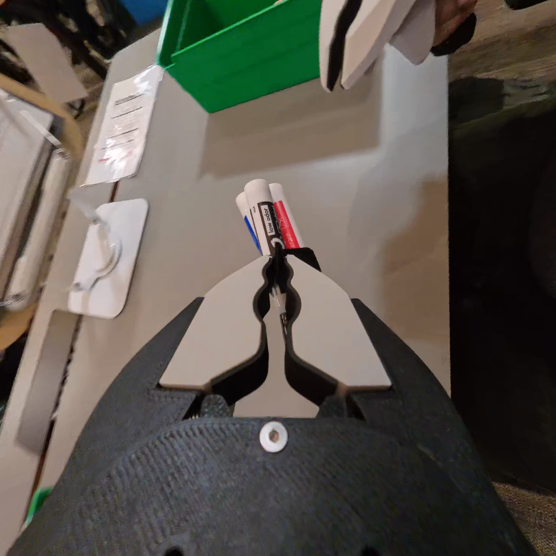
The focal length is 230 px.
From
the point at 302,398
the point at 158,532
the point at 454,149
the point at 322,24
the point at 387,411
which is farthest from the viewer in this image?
the point at 454,149

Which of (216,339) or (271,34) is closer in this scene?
(216,339)

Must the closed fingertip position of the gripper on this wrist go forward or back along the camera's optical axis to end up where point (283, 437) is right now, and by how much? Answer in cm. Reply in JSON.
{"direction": "back", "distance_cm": 9.3}

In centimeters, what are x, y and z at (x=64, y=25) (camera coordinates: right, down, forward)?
(-153.6, -181.9, 167.7)

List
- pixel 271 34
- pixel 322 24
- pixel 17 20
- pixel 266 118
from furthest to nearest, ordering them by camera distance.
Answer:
pixel 17 20 → pixel 266 118 → pixel 271 34 → pixel 322 24

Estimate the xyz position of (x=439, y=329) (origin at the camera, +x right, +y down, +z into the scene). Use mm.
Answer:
(154, 49, 223)

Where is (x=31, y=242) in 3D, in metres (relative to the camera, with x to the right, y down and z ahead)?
(-0.301, -0.043, 0.285)

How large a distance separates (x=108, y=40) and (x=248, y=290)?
358.5 centimetres

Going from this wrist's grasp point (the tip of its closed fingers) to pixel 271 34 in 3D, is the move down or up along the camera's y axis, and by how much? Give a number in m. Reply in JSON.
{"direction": "up", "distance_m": 0.294}

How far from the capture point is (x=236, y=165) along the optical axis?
0.374 m

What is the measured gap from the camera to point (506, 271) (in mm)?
258

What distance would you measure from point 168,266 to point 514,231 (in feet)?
1.512

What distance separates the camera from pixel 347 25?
5.76 inches

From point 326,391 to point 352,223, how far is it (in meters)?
0.246

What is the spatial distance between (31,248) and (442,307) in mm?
468

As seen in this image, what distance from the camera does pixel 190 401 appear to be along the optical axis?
0.060 m

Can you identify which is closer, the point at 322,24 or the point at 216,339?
the point at 216,339

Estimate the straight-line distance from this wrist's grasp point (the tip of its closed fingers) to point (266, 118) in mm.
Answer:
332

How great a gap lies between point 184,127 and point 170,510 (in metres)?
0.551

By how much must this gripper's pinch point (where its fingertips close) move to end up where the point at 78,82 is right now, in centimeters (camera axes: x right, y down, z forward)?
(-167.0, -162.8, 180.5)

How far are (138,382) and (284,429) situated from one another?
0.138 ft

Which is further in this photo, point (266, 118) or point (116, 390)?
point (266, 118)

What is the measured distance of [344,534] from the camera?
0.038m

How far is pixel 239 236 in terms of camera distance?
0.342m

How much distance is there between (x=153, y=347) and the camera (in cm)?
7.5

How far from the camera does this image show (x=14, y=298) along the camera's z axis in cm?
27.3

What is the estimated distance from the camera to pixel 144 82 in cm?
54.2
